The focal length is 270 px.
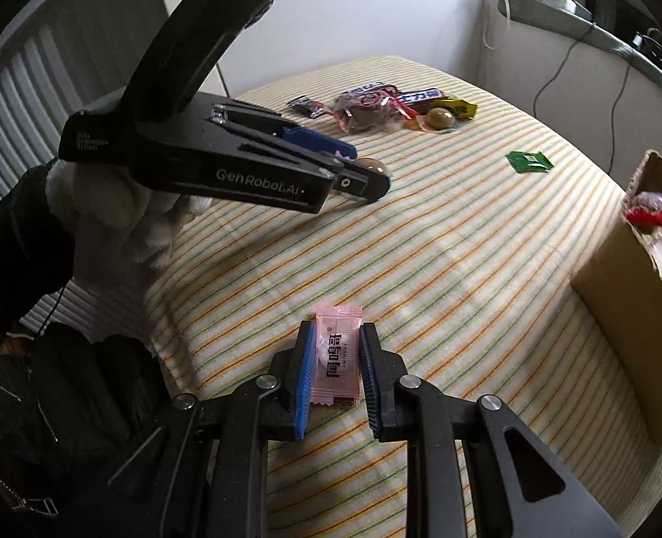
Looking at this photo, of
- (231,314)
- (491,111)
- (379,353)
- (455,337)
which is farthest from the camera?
(491,111)

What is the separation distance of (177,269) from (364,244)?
0.127 meters

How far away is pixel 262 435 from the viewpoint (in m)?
0.062

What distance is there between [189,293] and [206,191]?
0.303 feet

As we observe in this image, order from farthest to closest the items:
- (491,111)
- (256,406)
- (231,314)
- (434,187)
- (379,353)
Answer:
(491,111)
(434,187)
(231,314)
(379,353)
(256,406)

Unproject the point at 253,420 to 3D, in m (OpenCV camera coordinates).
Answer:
(-0.021, 0.040, 0.062)

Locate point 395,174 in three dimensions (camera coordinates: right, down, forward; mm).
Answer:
(47, -69, 186)

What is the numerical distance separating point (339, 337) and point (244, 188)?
76 mm

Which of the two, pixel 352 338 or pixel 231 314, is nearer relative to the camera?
pixel 352 338

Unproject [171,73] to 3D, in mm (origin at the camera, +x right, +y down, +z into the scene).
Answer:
(-57, -68, 64)

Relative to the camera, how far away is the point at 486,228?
0.152 m

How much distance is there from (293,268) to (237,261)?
0.038 m

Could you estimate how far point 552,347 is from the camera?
0.106m

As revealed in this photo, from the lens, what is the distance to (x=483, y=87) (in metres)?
0.503

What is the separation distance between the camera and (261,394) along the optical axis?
73 mm

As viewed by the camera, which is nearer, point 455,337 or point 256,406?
point 256,406

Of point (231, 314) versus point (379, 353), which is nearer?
point (379, 353)

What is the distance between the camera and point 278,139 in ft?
0.374

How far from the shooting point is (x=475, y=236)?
15.0cm

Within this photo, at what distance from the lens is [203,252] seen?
0.555ft

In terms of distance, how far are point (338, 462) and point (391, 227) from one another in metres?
0.132

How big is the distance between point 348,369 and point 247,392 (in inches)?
2.07

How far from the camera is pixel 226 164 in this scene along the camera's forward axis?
8.2cm
